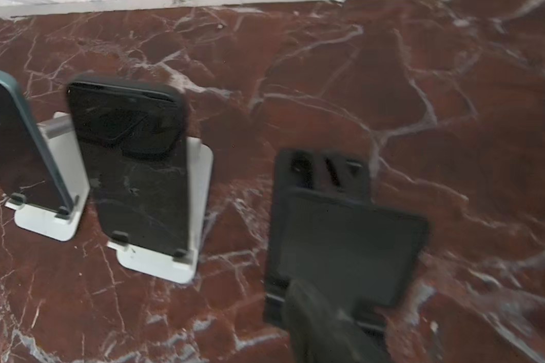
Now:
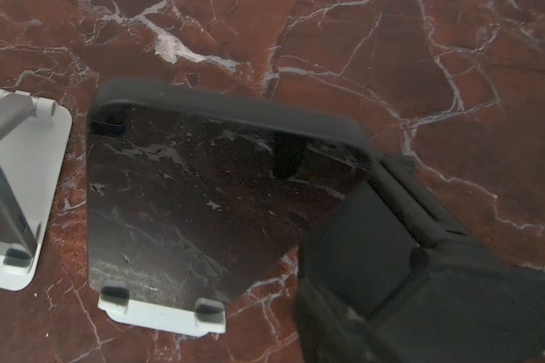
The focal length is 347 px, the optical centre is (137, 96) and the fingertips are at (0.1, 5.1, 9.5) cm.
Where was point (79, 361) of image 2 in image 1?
[99, 294]
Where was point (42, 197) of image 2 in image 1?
[83, 182]
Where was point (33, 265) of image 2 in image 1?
[73, 224]
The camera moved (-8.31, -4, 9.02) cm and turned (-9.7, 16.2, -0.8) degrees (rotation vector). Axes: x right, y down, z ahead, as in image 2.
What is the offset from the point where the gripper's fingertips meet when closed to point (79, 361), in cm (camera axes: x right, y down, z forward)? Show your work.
Same point in image 1: (99, 294)
Lens distortion: small
Corrected for the turn = (99, 294) rotated by (9.7, -16.2, 0.8) degrees = (-2, 232)
Disparity in y = 232 − 361 = -129 px
Pixels from centre = 232 − 96 = 136 px
Depth = (focal length × move down − pixels from centre × move ahead) ÷ disparity = (347 × (-4) − 136 × 9.02) ÷ (-129) = (-1388 − 1226.72) ÷ (-129) = -2614.72 ÷ (-129) = 20.3 cm
Right of the camera ≈ -3.4 cm
Down from the camera ≈ 14.5 cm
From the fingertips = (right, down, depth) − fingertips = (-3.4, 14.5, 20.3) − (0.1, 5.1, 9.5) = (-3.5, 9.4, 10.8) cm
Between the fingers? no
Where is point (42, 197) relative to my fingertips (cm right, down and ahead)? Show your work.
Same point in image 1: (83, 182)
Lens distortion: small
Corrected for the turn = (83, 182) rotated by (9.7, -16.2, 0.8) degrees = (-23, 125)
Disparity in y = 125 − 197 = -72 px
Pixels from centre = 125 − 96 = 29 px
Depth = (focal length × move down − pixels from centre × move ahead) ÷ disparity = (347 × (-4) − 29 × 9.02) ÷ (-72) = (-1388 − 261.58) ÷ (-72) = -1649.58 ÷ (-72) = 22.9 cm
Right of the camera ≈ -6.2 cm
Down from the camera ≈ 6.2 cm
From the fingertips = (right, down, depth) − fingertips = (-6.2, 6.2, 22.9) − (0.1, 5.1, 9.5) = (-6.3, 1.1, 13.4) cm
Between the fingers? no
